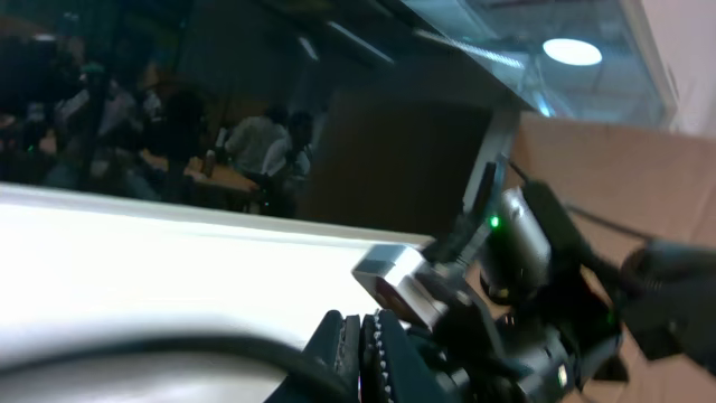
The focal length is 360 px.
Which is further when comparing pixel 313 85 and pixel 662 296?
pixel 313 85

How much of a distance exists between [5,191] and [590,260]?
0.549 m

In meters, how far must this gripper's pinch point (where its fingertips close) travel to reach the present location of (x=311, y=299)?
0.608

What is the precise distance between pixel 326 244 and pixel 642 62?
190.3 cm

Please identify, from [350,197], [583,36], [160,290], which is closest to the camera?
[160,290]

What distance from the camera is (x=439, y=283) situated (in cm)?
18.4

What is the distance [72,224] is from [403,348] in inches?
18.77

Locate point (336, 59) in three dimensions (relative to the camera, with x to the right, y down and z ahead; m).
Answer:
(-0.094, -0.547, 1.396)

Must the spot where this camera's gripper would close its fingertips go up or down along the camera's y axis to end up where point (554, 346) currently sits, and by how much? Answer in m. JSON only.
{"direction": "down", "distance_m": 0.048}

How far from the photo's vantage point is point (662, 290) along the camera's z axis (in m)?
0.200

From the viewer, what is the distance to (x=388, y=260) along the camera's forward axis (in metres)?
0.194

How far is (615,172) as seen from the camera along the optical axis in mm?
787

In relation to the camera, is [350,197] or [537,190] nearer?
[537,190]

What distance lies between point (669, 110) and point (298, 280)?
7.614 ft

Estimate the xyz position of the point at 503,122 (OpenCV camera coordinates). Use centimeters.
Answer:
(40.6, -22.5, 102.7)

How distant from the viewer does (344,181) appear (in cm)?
124.6

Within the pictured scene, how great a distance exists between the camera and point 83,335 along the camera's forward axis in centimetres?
44.6

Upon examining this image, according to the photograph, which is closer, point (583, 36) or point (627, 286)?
point (627, 286)

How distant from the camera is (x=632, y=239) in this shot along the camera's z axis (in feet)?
2.470

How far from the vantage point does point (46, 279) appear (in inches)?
15.96

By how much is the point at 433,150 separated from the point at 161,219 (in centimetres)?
82.7

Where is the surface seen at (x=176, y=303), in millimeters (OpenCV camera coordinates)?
(-261, 144, 511)

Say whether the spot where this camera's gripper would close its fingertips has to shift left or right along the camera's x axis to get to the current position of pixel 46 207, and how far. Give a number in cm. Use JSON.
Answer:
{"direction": "left", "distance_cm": 34.6}

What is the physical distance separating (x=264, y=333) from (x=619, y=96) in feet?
8.942

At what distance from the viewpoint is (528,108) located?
39.06 inches

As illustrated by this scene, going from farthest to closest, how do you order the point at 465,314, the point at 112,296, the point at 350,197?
the point at 350,197 > the point at 112,296 > the point at 465,314

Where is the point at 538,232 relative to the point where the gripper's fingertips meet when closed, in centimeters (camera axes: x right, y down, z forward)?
(11.5, -1.4, 13.7)
